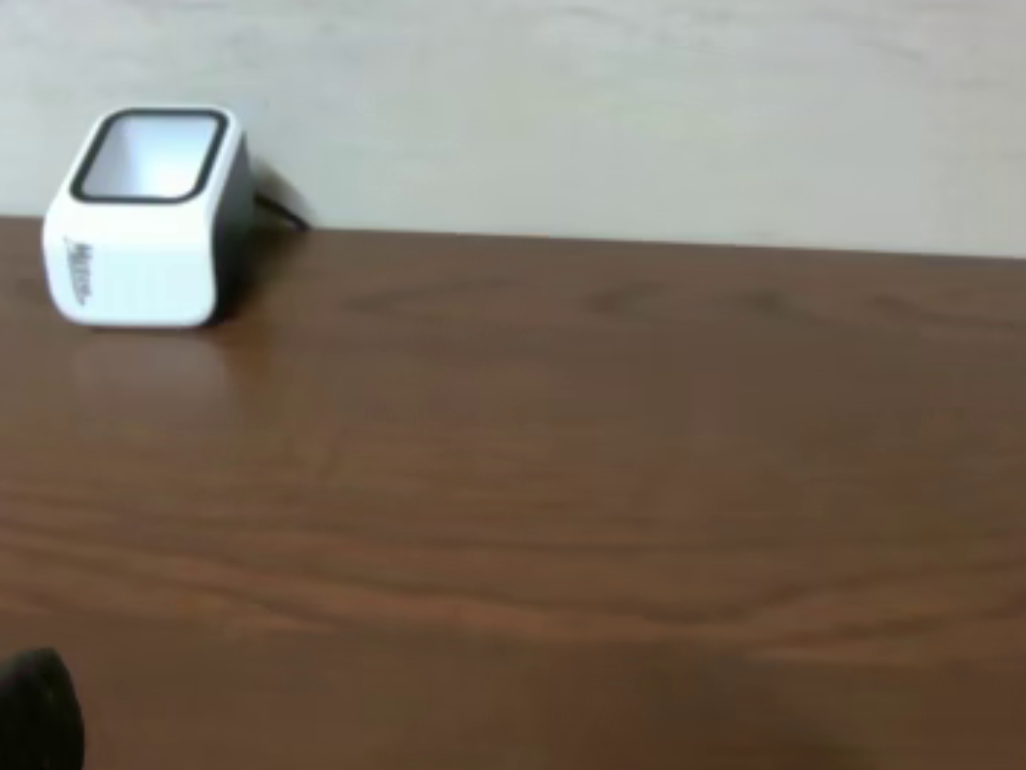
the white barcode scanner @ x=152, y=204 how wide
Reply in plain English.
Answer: Around 0.101 m, I'd say.
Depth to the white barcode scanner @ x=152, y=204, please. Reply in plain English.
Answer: Maybe 0.477 m.
